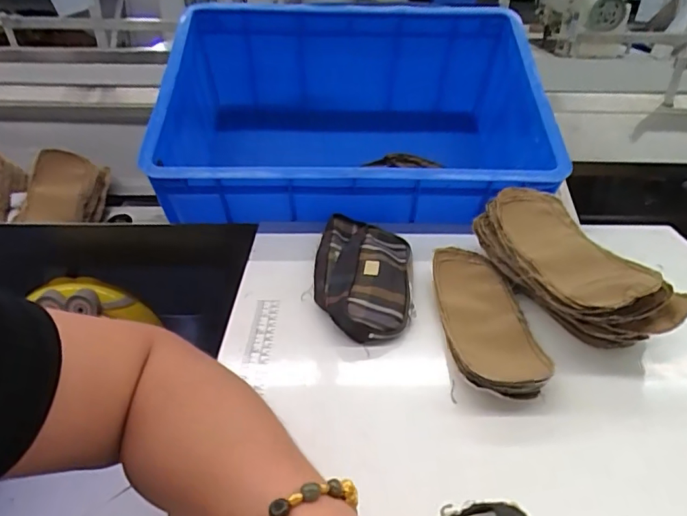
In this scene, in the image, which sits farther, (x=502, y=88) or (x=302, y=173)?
(x=502, y=88)

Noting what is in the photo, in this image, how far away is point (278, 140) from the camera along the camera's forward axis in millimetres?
896

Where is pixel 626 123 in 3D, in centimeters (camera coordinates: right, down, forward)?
(55.1, -26.3, 97.4)

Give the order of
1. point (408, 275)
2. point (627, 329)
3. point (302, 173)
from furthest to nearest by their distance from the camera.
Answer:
point (302, 173), point (408, 275), point (627, 329)

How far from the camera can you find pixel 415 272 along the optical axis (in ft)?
1.790

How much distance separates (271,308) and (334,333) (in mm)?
76

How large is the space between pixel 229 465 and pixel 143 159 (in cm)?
40.9

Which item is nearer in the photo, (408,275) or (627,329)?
(627,329)

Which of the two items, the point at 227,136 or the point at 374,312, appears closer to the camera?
the point at 374,312

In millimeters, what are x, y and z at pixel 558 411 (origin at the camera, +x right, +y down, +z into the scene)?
(168, 119, 389)

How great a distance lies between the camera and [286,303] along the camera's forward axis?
506 mm

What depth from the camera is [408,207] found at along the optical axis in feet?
2.117

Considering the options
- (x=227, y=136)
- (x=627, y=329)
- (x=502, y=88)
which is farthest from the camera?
(x=227, y=136)

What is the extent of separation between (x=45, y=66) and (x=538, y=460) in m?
1.076

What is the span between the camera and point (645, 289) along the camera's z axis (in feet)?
1.327

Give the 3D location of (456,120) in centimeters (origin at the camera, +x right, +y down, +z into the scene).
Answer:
(21.6, -26.2, 95.2)

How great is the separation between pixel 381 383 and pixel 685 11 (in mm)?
1988

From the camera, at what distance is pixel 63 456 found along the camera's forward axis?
11.57 inches

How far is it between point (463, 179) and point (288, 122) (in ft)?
1.309

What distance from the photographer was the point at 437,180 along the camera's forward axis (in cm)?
61.0

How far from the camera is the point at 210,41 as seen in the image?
0.780m

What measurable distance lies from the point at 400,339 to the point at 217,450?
21.8cm

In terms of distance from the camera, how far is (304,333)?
1.556 ft
